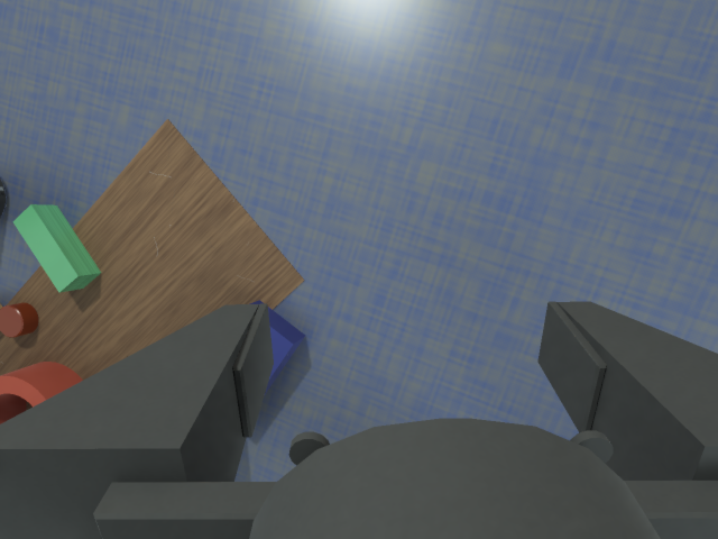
Looking down the gripper's axis, the fingertips are behind point 560,40 by 30.5 centimeters.
To touch point 356,78, the robot must shift its gripper 1.7 centimeters left, 5.0 centimeters up and 33.4 centimeters forward.
Looking down the gripper's axis, the fingertips are behind point 121,207 by 35.0 centimeters.
Getting the TCP in line with point 560,40 takes 14.3 centimeters right and 7.8 centimeters up.
From the hand's current position, point 121,207 is to the left.
